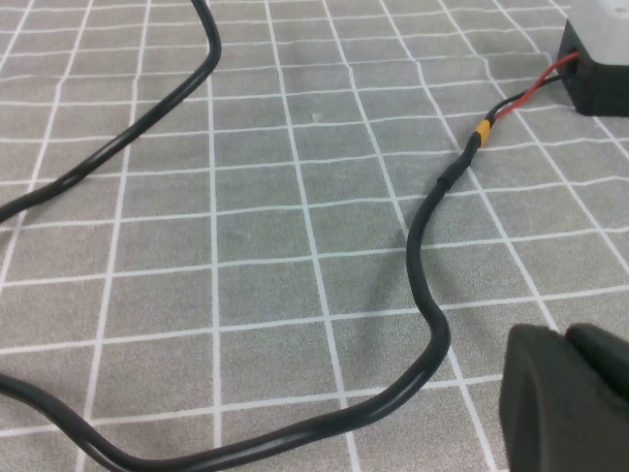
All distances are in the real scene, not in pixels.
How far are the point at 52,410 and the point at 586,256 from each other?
23.5cm

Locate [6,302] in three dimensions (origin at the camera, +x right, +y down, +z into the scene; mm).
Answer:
(-140, 30, 291)

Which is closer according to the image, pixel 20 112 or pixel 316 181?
pixel 316 181

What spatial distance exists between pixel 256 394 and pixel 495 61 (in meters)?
0.298

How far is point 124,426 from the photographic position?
0.791 ft

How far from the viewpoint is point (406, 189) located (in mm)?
333

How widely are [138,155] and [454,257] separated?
0.192 m

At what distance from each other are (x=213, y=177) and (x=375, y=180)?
0.295 feet

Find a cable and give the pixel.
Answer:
(422, 293)

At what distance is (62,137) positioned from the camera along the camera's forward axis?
385 mm

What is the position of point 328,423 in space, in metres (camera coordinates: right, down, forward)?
(0.005, 0.063, 0.211)

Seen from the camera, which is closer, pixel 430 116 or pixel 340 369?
pixel 340 369

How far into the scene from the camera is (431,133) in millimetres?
371

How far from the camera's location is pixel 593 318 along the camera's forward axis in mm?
263

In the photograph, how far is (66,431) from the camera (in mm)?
226

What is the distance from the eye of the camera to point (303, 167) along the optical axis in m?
0.352

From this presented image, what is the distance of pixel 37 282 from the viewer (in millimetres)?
299

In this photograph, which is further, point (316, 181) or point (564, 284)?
point (316, 181)
